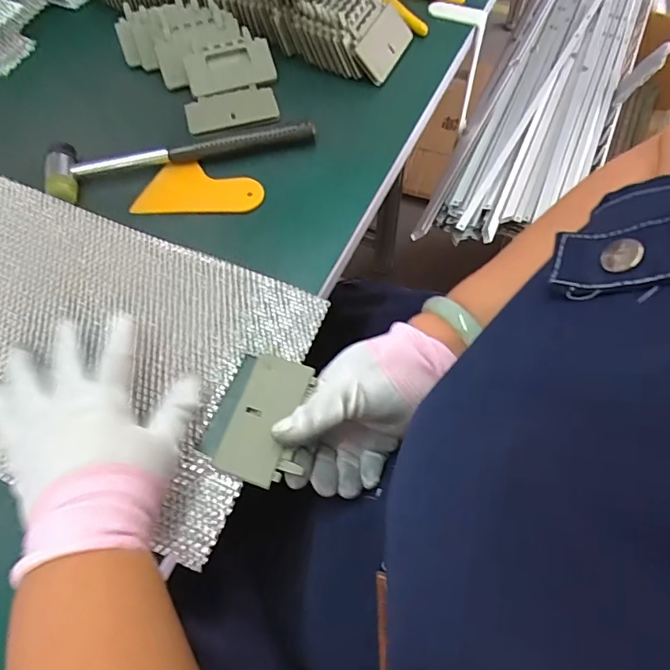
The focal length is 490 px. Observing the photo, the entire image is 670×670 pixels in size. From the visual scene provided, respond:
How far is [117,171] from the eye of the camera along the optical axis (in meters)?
0.435

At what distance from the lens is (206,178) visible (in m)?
0.428

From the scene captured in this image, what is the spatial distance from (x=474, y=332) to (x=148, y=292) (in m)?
0.241

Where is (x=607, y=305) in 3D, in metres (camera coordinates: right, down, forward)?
(0.100, -0.011, 0.180)

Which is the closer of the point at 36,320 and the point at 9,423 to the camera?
the point at 9,423

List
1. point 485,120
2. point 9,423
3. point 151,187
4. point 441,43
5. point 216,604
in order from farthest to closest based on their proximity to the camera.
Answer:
point 485,120, point 441,43, point 151,187, point 216,604, point 9,423

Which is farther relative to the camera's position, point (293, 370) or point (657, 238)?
point (293, 370)

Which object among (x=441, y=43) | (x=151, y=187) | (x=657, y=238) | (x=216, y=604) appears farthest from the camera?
(x=441, y=43)

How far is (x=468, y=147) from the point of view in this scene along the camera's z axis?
63.1 centimetres

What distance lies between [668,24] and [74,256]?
0.989 meters

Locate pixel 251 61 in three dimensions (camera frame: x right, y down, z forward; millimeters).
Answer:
(-83, -272, 489)

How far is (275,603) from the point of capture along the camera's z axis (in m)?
0.355

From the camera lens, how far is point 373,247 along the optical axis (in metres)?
1.173

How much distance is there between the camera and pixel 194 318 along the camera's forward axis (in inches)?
14.47

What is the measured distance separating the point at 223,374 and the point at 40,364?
118 millimetres

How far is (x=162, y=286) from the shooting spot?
0.377 m

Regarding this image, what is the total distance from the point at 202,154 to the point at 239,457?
27.4 centimetres

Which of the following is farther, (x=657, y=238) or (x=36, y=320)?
(x=36, y=320)

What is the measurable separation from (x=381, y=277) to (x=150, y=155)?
0.838 meters

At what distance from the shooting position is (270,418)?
0.332m

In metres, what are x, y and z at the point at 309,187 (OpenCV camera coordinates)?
(-0.025, -0.141, 0.471)

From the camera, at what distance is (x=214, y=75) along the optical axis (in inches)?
19.03
